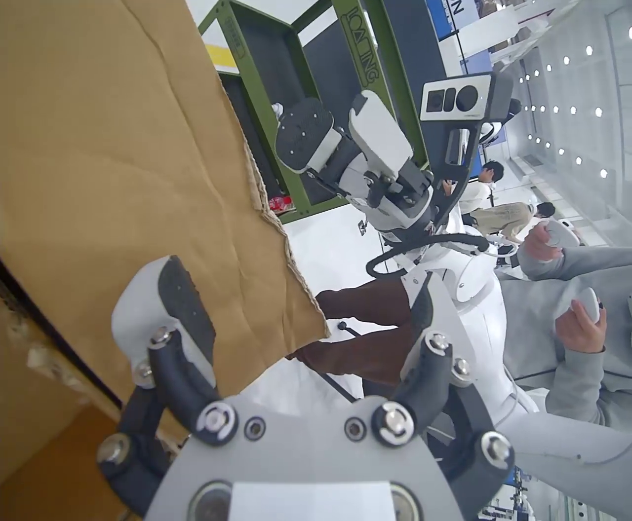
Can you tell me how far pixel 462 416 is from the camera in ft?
0.23

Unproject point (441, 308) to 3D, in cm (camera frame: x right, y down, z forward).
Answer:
(5.5, 1.9, 9.7)

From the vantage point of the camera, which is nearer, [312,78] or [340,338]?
[312,78]

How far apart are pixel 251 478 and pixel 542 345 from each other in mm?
748

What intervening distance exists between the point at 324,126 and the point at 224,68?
54.79 inches

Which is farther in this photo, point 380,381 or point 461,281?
point 380,381

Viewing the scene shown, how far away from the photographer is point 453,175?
21.7 centimetres

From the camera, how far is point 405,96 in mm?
778

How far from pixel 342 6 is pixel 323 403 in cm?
170.9

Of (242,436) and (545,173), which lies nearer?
(242,436)

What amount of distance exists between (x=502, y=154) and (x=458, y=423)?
7090 mm

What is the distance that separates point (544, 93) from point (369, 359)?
253.43 inches

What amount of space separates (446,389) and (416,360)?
0.01 metres

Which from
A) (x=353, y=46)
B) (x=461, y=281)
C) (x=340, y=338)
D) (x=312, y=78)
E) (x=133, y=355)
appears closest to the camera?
(x=133, y=355)

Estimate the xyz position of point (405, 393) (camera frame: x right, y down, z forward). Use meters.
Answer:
(0.029, 0.039, 0.068)

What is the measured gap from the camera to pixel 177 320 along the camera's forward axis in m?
0.08

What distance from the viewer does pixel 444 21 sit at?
4.00m

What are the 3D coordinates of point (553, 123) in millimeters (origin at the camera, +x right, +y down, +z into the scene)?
(4707, -2668, 4061)

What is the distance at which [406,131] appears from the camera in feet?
2.70

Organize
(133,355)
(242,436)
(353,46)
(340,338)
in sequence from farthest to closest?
(340,338) → (353,46) → (133,355) → (242,436)

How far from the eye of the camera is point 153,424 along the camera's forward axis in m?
0.07

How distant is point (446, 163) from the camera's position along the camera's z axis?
0.22 m

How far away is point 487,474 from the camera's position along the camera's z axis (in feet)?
0.18
